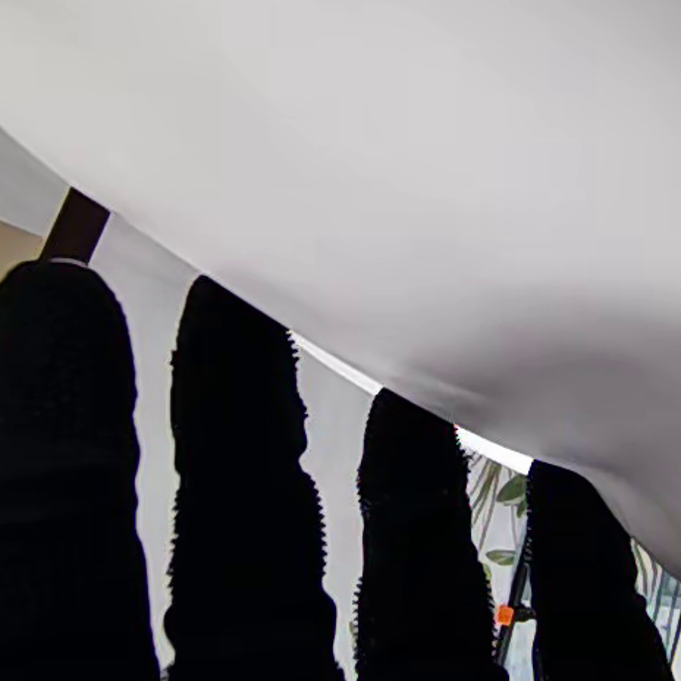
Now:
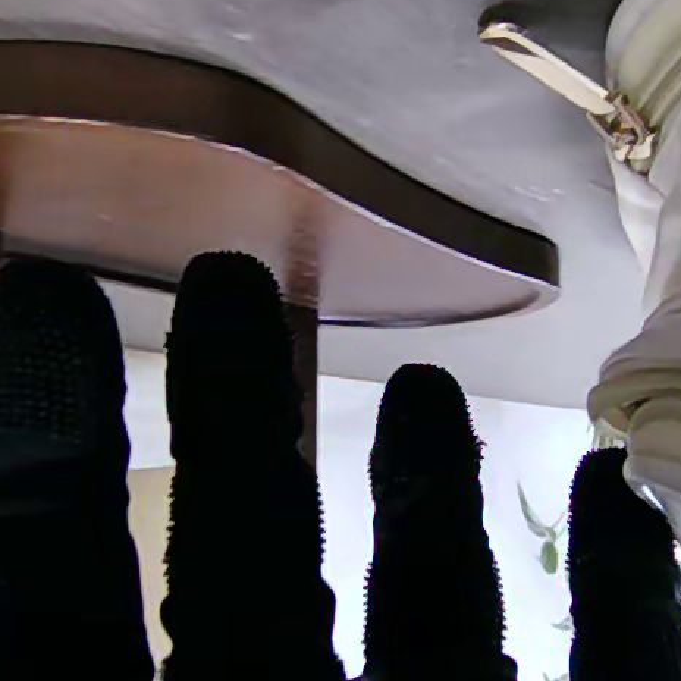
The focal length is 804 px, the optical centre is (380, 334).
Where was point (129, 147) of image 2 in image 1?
out of view
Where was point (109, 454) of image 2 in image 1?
on the gripper
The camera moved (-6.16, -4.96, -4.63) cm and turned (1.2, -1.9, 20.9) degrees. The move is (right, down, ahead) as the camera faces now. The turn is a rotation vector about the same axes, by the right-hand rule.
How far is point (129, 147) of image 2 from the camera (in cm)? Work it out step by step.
In image 1: out of view, so can't triangulate
Estimated depth ≈ 15.5 cm
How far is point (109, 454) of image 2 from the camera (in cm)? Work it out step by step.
In image 1: it moves with the camera, so can't triangulate
Estimated depth ≈ 8.7 cm
